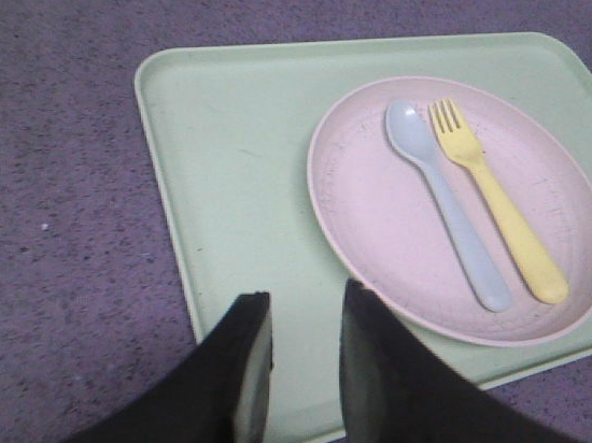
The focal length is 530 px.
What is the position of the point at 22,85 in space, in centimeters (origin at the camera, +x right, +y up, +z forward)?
(-17.1, 8.5, 33.3)

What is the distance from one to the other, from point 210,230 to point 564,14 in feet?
1.422

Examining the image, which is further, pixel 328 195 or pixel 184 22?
pixel 184 22

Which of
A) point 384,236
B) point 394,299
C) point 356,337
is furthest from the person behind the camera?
point 384,236

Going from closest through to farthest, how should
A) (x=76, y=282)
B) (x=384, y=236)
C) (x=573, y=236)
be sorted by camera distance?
(x=76, y=282)
(x=384, y=236)
(x=573, y=236)

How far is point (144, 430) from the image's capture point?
2.60 inches

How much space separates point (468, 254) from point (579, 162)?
15.4cm

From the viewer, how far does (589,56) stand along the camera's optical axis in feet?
1.599

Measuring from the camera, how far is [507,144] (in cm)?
38.2

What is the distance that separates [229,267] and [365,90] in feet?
0.510

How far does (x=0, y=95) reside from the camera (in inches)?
12.83

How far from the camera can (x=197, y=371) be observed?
0.083 m

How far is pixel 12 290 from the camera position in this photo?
26.9 cm

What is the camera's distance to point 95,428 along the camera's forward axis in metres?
0.067

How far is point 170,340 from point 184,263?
0.039 metres

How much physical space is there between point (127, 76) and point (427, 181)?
214 mm

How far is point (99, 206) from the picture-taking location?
0.302m

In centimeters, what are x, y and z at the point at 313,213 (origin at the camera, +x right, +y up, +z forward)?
(1.1, 0.5, 32.8)

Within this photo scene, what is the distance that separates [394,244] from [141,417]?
26.8 centimetres

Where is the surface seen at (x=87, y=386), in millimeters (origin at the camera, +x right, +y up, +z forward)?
(-97, -77, 254)

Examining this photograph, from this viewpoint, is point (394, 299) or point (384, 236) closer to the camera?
point (394, 299)

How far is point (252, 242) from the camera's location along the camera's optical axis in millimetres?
309

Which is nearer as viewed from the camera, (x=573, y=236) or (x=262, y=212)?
(x=262, y=212)
